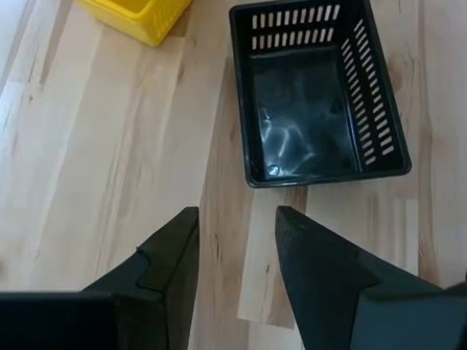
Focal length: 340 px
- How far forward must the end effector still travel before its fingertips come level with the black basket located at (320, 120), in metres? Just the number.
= 0.202
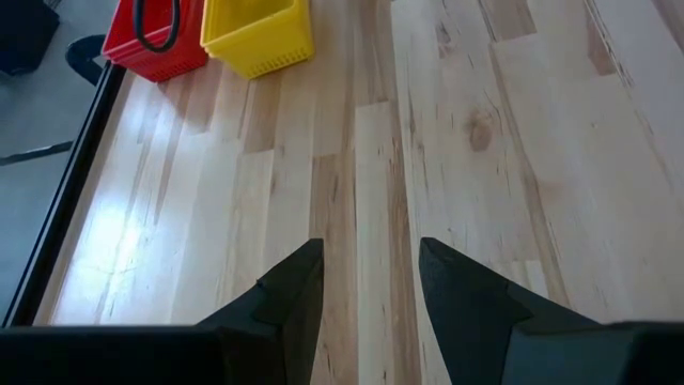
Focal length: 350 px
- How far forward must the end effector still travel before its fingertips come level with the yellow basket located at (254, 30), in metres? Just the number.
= 0.306
